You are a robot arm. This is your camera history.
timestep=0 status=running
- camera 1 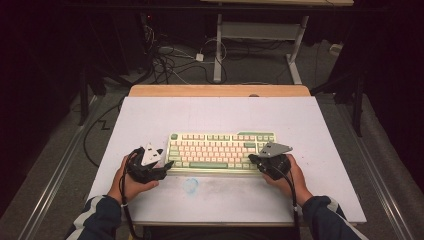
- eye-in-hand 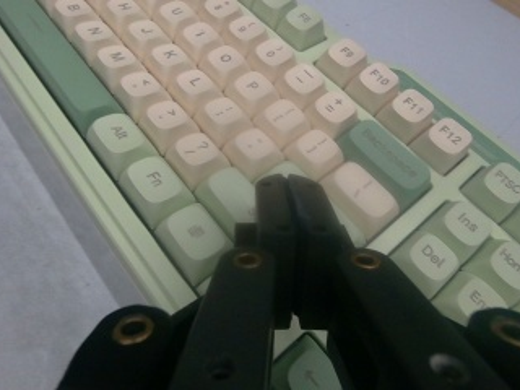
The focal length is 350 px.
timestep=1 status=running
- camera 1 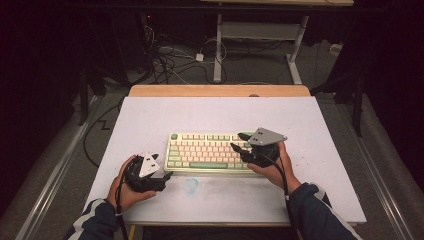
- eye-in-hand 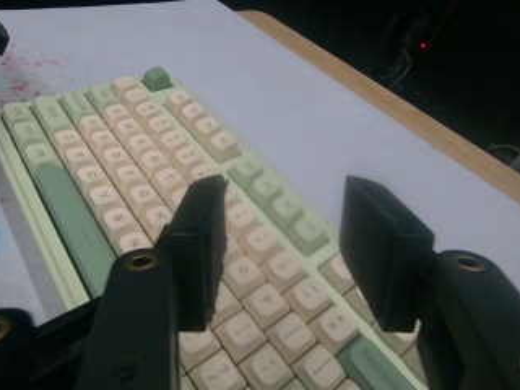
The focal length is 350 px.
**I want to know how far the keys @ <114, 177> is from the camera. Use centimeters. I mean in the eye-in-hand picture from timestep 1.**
20.7 centimetres

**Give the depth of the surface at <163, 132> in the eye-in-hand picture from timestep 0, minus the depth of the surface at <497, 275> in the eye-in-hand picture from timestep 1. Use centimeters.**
6.1 centimetres

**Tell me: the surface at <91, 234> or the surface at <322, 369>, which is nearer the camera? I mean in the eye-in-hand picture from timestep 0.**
the surface at <322, 369>

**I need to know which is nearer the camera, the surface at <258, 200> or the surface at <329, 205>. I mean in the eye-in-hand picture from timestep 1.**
the surface at <258, 200>

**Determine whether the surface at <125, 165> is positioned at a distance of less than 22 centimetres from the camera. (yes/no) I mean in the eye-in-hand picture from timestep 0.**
yes

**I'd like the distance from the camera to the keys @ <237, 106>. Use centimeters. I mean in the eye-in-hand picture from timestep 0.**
14.3 centimetres

